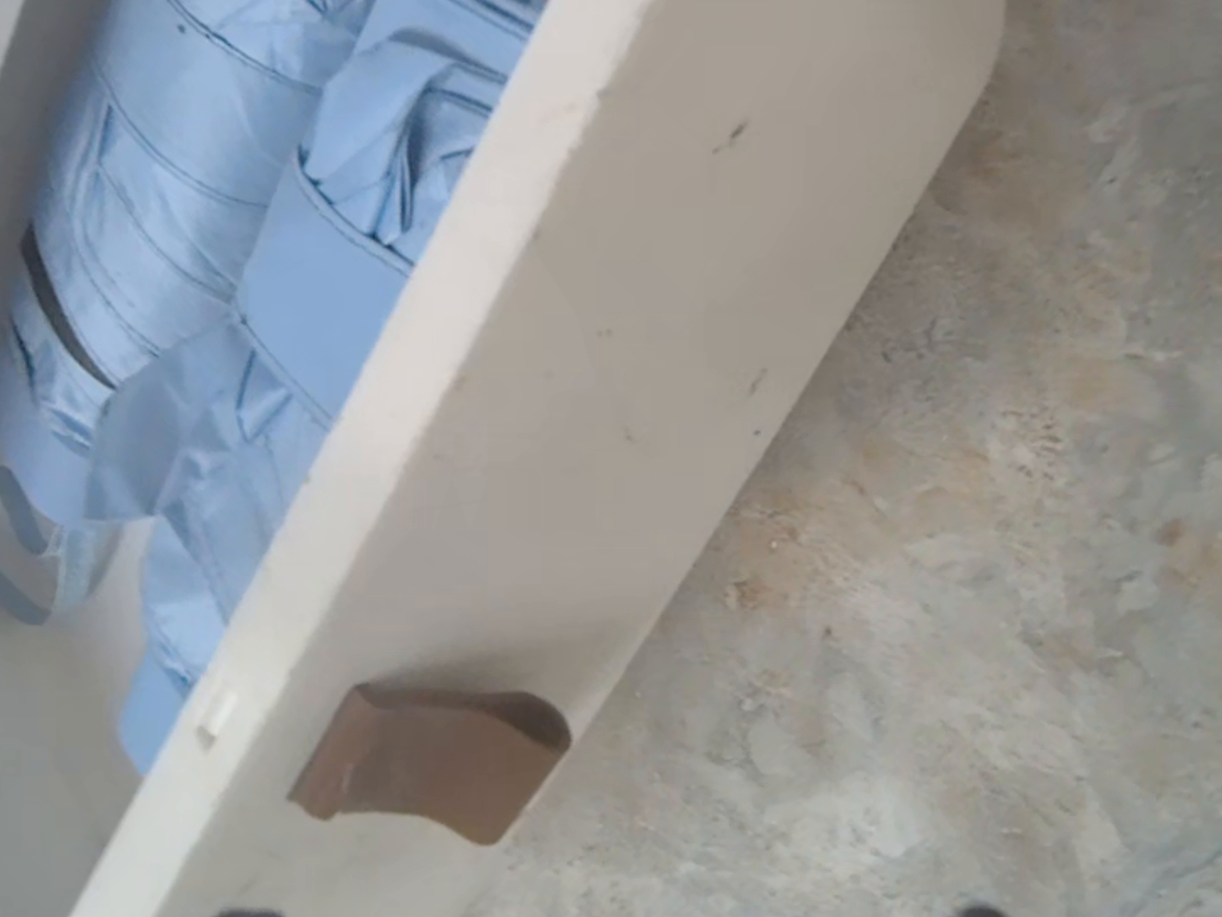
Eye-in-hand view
[request] Do you know how wide the bottom drawer handle at (x=441, y=757) is? Answer in centimeters. Round it. Use a full sentence.
[reply] The real-world width of the bottom drawer handle at (x=441, y=757) is close to 2 cm.
[request] distance camera the bottom drawer handle at (x=441, y=757)
Answer in centimeters. Round it. Use a full sentence.
[reply] In camera coordinates, the bottom drawer handle at (x=441, y=757) has a depth of 16 cm.
